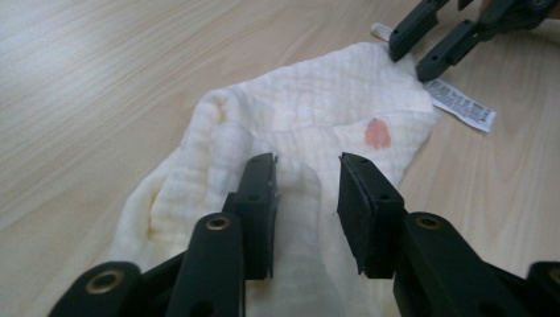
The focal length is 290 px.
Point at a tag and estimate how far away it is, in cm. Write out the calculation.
Position in the image: (449, 99)
Opposite edges: (424, 84), (491, 123)
Size in pixels = √((491 − 424)² + (123 − 84)²) = 78 px
Physical size ≈ 5.2 cm
Depth = focal length × physical size / size in pixels = 290 × 5.2 / 78 = 19.3 cm
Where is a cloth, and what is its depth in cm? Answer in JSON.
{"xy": [337, 103], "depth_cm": 17.4}
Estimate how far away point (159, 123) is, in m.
0.160
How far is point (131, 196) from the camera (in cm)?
13.2
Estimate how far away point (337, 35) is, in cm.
22.4
